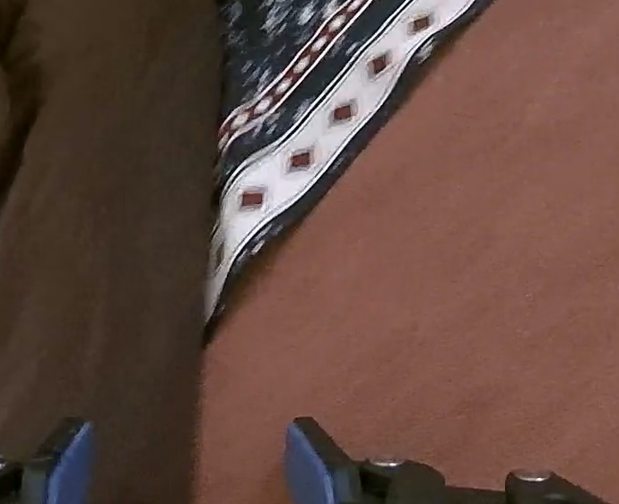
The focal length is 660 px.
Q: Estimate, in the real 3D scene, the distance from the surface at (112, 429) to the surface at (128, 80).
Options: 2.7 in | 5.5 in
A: 5.5 in
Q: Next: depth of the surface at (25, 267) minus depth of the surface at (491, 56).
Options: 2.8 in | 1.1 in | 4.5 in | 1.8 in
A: 2.8 in
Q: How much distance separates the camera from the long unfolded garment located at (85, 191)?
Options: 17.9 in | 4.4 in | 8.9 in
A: 8.9 in
